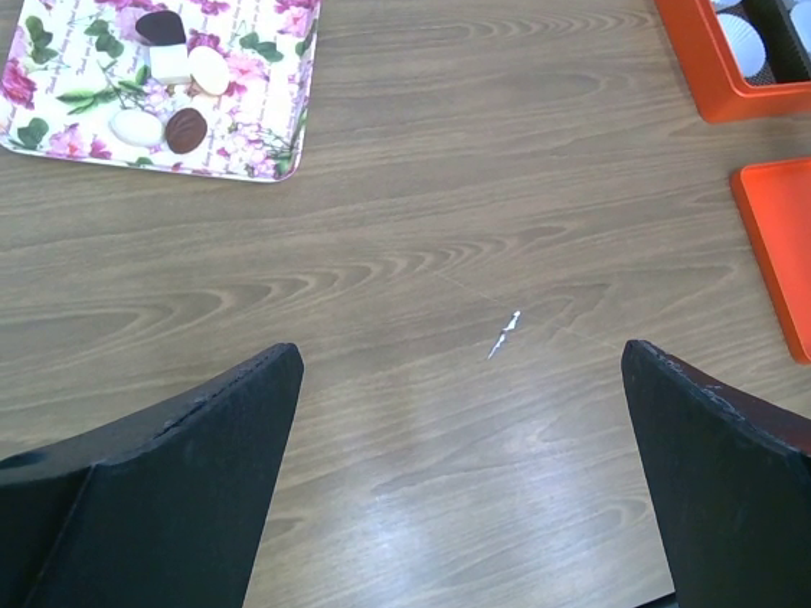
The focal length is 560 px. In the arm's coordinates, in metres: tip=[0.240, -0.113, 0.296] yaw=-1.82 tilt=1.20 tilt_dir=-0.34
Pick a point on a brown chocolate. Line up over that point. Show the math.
Brown chocolate: at (187, 128)
Going straight down, the gripper lands at: (375, 426)
Gap right in the image ~ -0.155 m
Gap up in the image ~ 0.220 m
Image right, in the arm's axes = (cos(yaw), sin(yaw)) = (cos(-1.82), sin(-1.82)) = (-0.247, -0.969)
Image up, in the arm's axes = (-sin(yaw), cos(yaw)) = (0.969, -0.247)
Move = gap right * image right + gap up * image up = -0.155 * (-0.247, -0.969) + 0.220 * (0.969, -0.247) = (0.251, 0.096) m
New position = tip + move = (0.240, -0.113) + (0.251, 0.096) = (0.491, -0.017) m
Length of the move = sqrt(0.251**2 + 0.096**2) = 0.269 m
Lined up to begin with (within 0.02 m)? 0.269 >= 0.02, so no
